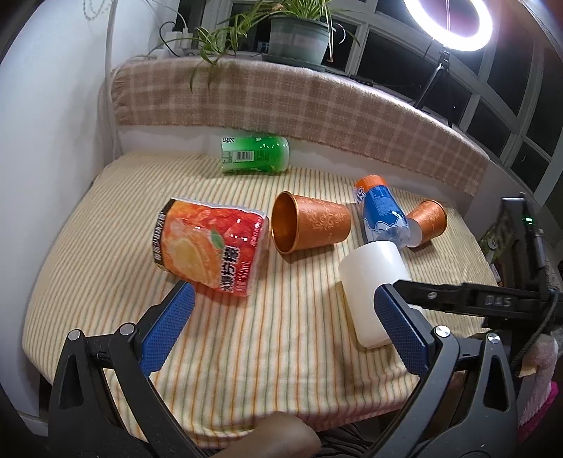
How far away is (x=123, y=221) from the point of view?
0.25 meters

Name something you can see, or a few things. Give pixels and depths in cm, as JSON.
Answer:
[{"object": "green bottle", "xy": [254, 155], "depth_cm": 35.6}, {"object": "orange-label bottle", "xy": [208, 246], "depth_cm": 16.9}, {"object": "plaid-covered ledge", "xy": [299, 102], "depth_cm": 34.5}, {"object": "blue bottle", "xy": [381, 208], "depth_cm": 28.9}]

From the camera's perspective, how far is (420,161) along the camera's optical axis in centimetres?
41.0

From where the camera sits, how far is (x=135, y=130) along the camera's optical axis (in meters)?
0.36

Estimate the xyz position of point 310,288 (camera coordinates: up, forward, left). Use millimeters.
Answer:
(-76, 243, -34)

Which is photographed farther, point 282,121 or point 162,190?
point 282,121

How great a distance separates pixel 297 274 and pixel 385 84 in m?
1.19

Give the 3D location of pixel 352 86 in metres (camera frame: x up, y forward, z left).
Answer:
(0.245, 0.321, -0.127)

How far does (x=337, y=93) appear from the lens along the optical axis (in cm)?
32.9

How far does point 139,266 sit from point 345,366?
9.93 inches

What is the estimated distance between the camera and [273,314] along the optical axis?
211 millimetres

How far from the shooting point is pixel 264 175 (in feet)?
1.29

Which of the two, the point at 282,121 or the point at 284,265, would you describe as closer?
the point at 284,265

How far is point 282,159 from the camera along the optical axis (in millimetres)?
369

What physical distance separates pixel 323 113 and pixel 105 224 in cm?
40.9

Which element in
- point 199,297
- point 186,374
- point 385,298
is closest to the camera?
point 385,298

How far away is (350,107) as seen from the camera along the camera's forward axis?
34.5 centimetres

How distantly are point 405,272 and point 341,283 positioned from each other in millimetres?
85
